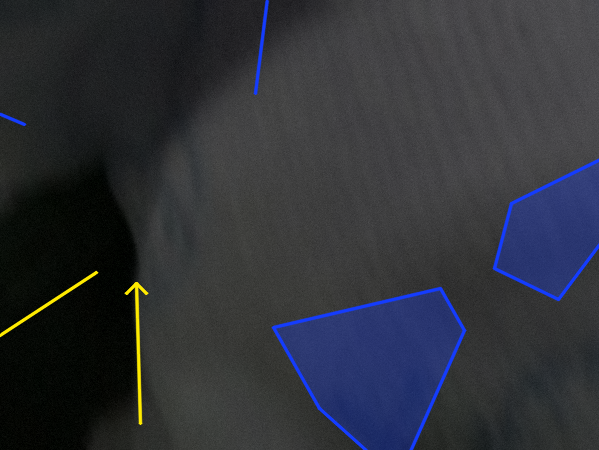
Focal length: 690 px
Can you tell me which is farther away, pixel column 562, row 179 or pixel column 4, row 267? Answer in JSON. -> {"value": "pixel column 4, row 267"}
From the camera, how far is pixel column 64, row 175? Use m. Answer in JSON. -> {"value_m": 0.086}
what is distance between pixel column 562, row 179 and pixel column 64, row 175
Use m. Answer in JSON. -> {"value_m": 0.059}
